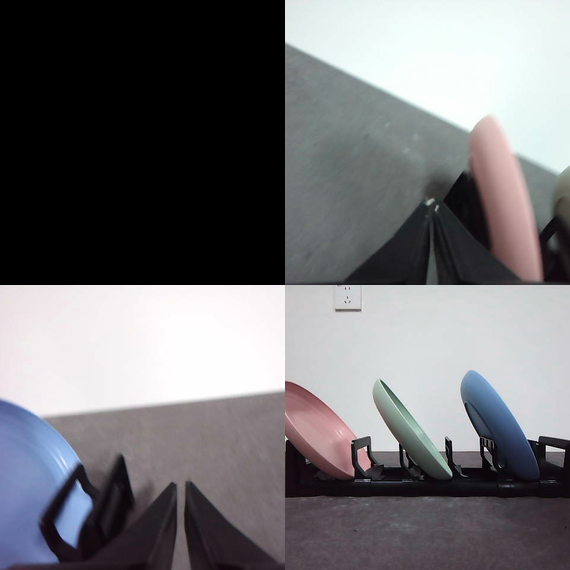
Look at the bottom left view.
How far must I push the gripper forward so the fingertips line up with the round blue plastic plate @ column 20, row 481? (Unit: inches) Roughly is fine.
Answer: 6 inches or so.
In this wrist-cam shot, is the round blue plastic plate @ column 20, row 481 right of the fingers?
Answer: Nope.
